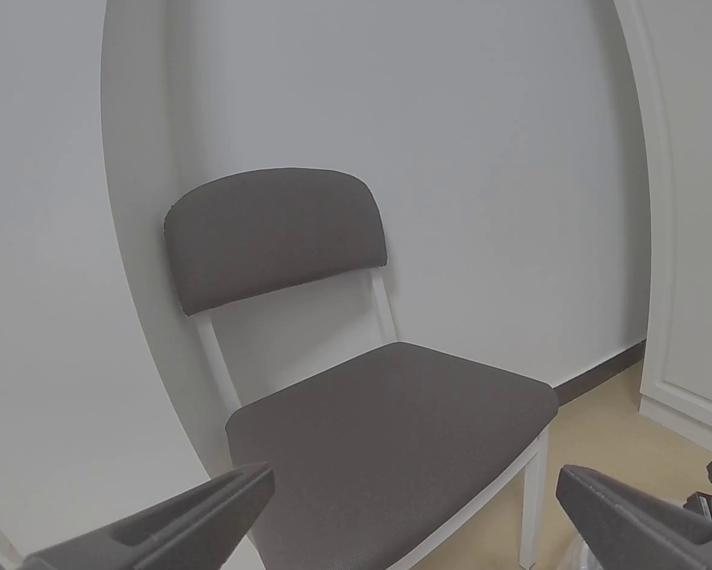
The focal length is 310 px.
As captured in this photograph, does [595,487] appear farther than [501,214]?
No

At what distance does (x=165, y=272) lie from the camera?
17.64 inches

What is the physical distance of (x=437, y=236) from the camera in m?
0.700

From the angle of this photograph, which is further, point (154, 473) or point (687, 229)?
point (687, 229)

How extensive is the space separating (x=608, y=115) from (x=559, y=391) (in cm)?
94.4

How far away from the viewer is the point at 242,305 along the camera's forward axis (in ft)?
2.058

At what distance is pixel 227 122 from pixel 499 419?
0.691 m

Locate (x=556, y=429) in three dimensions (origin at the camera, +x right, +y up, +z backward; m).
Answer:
(0.614, -0.446, -0.780)

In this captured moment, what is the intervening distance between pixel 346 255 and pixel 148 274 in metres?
0.325

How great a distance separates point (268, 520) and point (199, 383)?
0.908ft

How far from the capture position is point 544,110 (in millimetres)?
705

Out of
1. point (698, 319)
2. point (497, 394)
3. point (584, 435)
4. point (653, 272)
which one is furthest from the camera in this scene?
point (584, 435)

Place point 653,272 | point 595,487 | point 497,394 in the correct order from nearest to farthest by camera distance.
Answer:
point 595,487, point 497,394, point 653,272

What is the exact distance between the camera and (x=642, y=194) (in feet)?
2.711

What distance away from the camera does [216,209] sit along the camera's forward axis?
480 mm

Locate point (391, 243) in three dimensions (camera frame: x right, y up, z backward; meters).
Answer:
(0.077, 0.091, -0.683)

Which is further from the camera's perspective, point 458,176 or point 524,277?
point 524,277

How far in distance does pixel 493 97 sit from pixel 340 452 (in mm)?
826

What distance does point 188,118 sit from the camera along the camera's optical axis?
1.850ft

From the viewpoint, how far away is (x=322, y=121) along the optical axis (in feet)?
2.019

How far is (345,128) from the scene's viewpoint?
62.6cm

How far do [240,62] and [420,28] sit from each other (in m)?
0.407

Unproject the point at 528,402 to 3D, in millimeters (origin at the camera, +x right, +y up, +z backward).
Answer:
(210, -144, -330)
